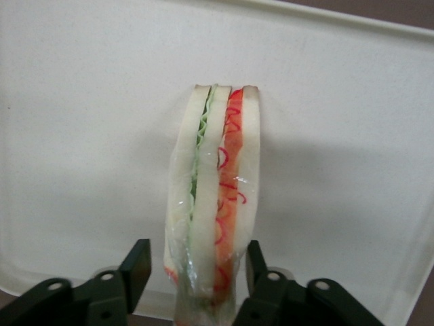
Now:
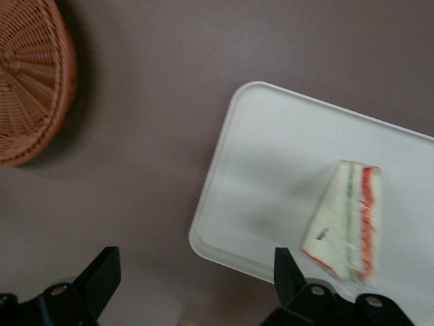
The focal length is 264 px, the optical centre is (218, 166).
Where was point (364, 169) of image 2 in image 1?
[232, 94]
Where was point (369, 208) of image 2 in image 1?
[233, 159]
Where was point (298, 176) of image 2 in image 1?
[131, 128]
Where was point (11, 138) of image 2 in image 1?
out of view
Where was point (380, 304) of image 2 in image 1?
on the gripper
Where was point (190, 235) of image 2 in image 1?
out of view
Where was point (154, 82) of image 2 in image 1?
out of view
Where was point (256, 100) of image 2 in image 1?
out of view
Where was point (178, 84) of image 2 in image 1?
out of view
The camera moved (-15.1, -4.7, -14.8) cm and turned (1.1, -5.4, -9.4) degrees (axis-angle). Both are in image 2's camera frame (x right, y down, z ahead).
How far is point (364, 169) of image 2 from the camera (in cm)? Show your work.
Match in image 1: (232, 94)
Lens distortion: small
With the camera's turn undone = (232, 94) rotated by (-1.1, 5.4, 9.4) degrees = (268, 104)
Parallax in x = 268 - 364 = -96 px
Pixels from centre = 268 - 218 = 50 px
Depth = (focal length * move right - pixels from centre * move ahead) / parallax = (264 * (-15.1) - 50 * (-14.8)) / (-96) = (-3986.4 - (-740)) / (-96) = -3246.4 / (-96) = 33.8 cm
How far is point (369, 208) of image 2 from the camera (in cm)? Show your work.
Match in image 1: (233, 159)
Lens distortion: small
With the camera's turn undone = (233, 159) rotated by (-1.1, 5.4, 9.4) degrees = (259, 169)
Parallax in x = 259 - 369 = -110 px
Pixels from centre = 259 - 218 = 41 px
Depth = (focal length * move right - pixels from centre * move ahead) / parallax = (264 * (-15.1) - 41 * (-14.8)) / (-110) = (-3986.4 - (-606.8)) / (-110) = -3379.6 / (-110) = 30.7 cm
